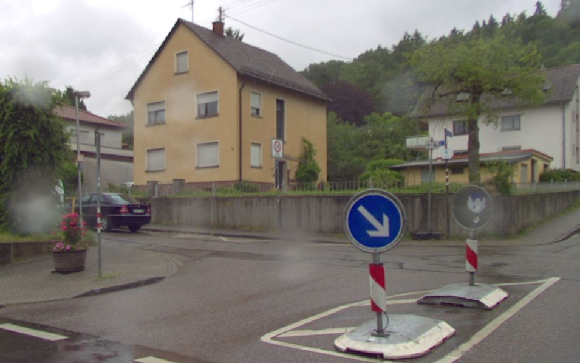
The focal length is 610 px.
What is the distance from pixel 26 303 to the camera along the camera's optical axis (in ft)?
32.6

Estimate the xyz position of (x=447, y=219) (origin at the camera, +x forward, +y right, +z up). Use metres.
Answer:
(6.48, 1.56, -0.38)

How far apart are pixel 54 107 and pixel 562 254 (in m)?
13.4

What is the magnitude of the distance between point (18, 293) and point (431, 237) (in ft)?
25.8

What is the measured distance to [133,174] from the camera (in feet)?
119

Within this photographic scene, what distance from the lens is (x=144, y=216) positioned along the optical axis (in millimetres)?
21564

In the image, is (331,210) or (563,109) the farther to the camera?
(563,109)

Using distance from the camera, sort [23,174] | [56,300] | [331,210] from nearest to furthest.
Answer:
1. [56,300]
2. [23,174]
3. [331,210]

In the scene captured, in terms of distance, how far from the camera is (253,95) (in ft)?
111

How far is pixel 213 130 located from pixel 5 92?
18180 millimetres

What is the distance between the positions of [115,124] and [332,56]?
44.3m

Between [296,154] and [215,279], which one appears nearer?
[215,279]

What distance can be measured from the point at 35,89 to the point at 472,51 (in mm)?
12502

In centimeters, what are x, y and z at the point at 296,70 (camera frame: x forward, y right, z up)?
(694, 5, 120)

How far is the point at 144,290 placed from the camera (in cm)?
1079

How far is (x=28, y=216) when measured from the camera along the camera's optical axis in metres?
15.2

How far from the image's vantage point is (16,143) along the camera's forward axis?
1493 centimetres

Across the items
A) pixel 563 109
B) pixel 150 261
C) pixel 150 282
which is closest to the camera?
pixel 150 282

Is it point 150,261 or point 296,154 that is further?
point 296,154

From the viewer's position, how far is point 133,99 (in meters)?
36.5

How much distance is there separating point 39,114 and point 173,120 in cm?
1935

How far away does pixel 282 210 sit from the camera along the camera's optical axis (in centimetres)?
2121

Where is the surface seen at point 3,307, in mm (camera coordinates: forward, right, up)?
(9629, -4857, -2073)
